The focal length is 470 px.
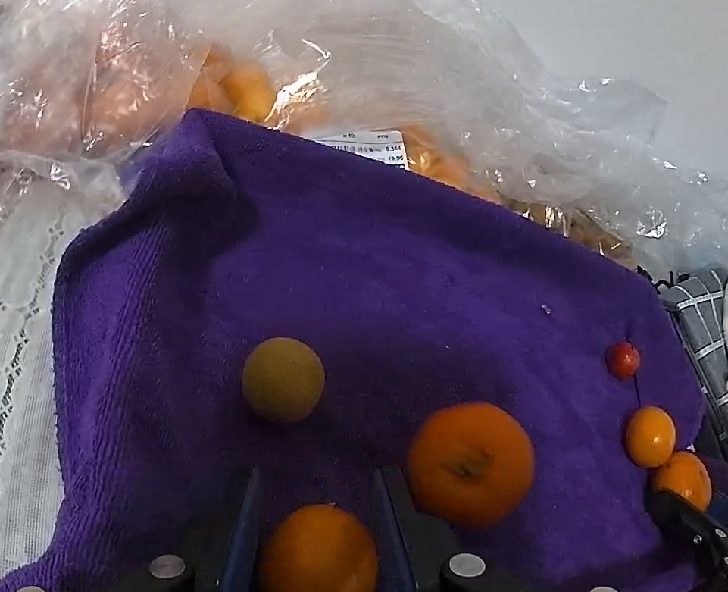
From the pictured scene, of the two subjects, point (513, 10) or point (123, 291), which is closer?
point (123, 291)

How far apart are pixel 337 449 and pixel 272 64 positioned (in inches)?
7.17

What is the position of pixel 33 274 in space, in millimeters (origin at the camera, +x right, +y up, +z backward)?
(-123, 12, -144)

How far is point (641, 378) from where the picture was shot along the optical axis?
0.889ft

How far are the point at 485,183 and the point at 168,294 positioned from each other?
0.203m

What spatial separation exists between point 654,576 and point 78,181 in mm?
300

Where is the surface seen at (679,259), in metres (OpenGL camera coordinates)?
(0.305, 0.045, -0.375)

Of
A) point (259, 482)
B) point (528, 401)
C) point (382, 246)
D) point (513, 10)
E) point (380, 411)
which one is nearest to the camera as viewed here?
point (259, 482)

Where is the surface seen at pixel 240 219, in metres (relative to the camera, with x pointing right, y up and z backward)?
(-0.052, 0.034, -0.195)

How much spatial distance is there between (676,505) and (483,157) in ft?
0.736

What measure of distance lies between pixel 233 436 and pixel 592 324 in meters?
0.245

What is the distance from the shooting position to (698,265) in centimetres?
37.1

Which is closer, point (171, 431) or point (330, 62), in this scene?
point (171, 431)

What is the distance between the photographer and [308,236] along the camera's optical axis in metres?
0.214

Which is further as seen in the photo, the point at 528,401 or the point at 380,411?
the point at 528,401

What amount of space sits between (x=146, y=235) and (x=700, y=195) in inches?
14.14

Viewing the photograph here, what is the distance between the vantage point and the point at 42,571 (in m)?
0.067

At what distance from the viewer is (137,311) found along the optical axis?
4.54 inches

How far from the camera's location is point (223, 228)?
0.594ft

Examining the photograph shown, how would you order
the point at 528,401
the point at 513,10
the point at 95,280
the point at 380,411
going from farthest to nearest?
1. the point at 513,10
2. the point at 528,401
3. the point at 380,411
4. the point at 95,280

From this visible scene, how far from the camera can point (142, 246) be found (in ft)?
0.425

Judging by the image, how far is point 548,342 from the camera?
0.249 meters

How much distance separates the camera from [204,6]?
0.664 ft
